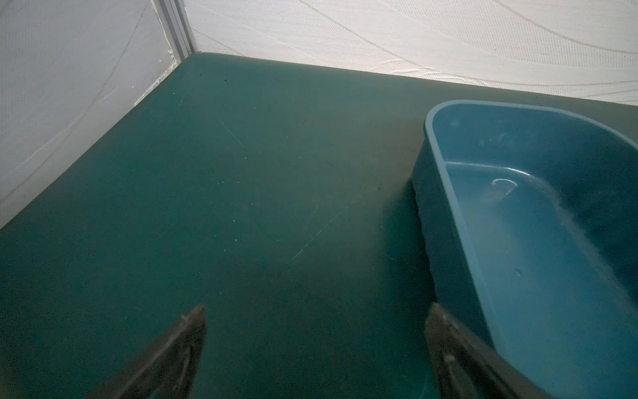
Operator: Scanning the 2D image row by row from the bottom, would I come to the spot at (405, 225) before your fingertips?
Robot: No.
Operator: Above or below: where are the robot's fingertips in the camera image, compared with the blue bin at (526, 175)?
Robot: Below.
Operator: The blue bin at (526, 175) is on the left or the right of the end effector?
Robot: Right.
